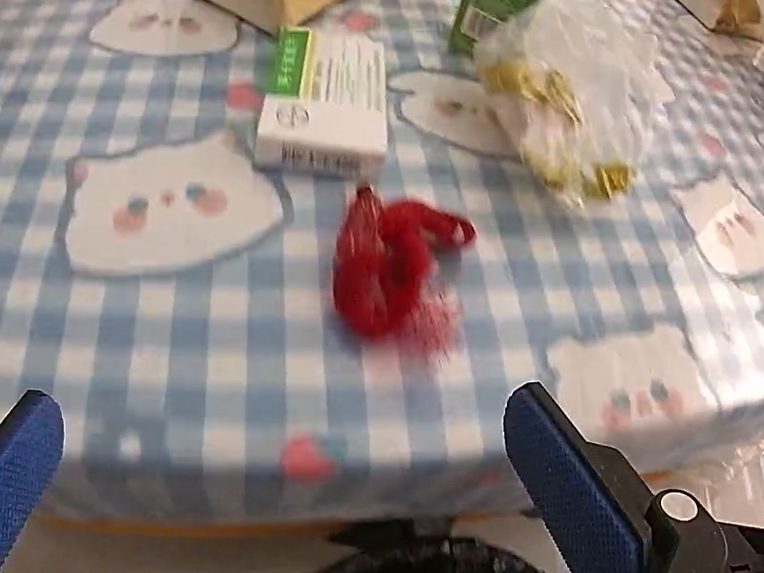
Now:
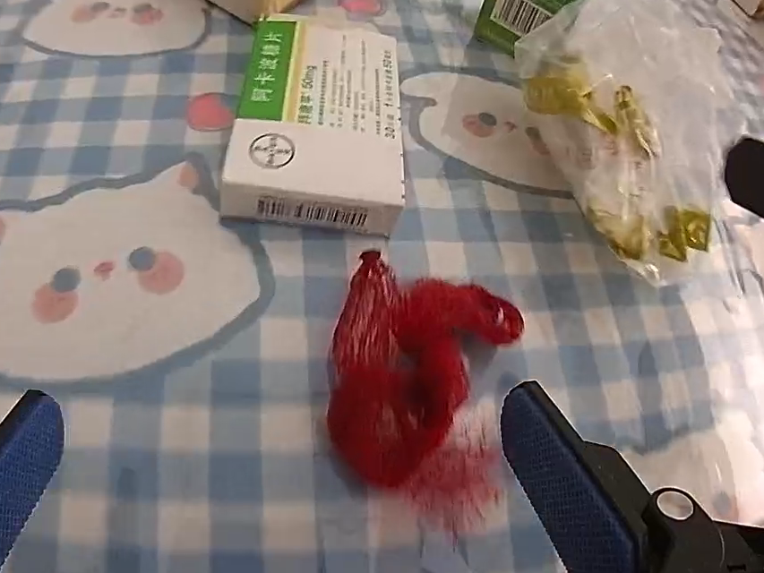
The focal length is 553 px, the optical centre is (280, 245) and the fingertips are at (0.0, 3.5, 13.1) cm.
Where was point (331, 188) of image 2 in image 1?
[334, 141]
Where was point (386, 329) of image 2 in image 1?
[375, 235]
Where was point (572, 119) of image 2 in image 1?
[515, 97]
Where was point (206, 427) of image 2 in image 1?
[244, 302]
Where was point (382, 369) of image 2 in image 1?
[371, 253]
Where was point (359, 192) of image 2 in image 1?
[354, 144]
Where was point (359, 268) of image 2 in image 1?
[355, 198]
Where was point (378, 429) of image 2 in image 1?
[369, 293]
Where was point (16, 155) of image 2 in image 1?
[93, 123]
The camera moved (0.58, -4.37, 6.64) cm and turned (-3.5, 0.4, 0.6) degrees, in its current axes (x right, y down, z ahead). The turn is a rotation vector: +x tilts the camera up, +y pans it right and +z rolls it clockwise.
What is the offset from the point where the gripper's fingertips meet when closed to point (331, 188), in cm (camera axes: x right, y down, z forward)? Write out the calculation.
Same point in image 1: (334, 141)
Lens distortion: small
Corrected for the turn = (334, 141) rotated by (3.5, -0.4, -0.6) degrees = (330, 105)
Shift in y = 105 − 188 = -83 px
Pixels from centre = 105 − 245 = -140 px
Depth = (focal length × move down − pixels from centre × move ahead) / shift = (553 × (-4.37) − (-140) × 6.64) / (-83) = (-2416.61 − (-929.6)) / (-83) = -1487.01 / (-83) = 17.9 cm
Right of the camera = (x − centre x) × depth / focal length = (331 − 280) × 17.9 / 553 = 1.7 cm
Down from the camera = (y − centre y) × depth / focal length = (188 − 245) × 17.9 / 553 = -1.8 cm
Offset = (right, down, depth) − fingertips = (1.7, -1.8, 17.9) − (0.0, 3.5, 13.1) = (1.7, -5.3, 4.8) cm
Is that point where the fingertips would close? no
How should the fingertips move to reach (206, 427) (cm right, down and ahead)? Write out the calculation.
Same point in image 1: (244, 302)
Lens distortion: small
Corrected for the turn = (244, 302) rotated by (3.5, -0.4, -0.6) degrees = (241, 268)
Shift in y = 268 − 427 = -159 px
Pixels from centre = 268 − 245 = 23 px
Depth = (focal length × move down − pixels from centre × move ahead) / shift = (553 × (-4.37) − 23 × 6.64) / (-159) = (-2416.61 − 152.72) / (-159) = -2569.33 / (-159) = 16.2 cm
Right of the camera ≈ -2.3 cm
Down from the camera ≈ 5.6 cm
Offset = (right, down, depth) − fingertips = (-2.3, 5.6, 16.2) − (0.0, 3.5, 13.1) = (-2.3, 2.1, 3.1) cm
Is that point where the fingertips would close? no
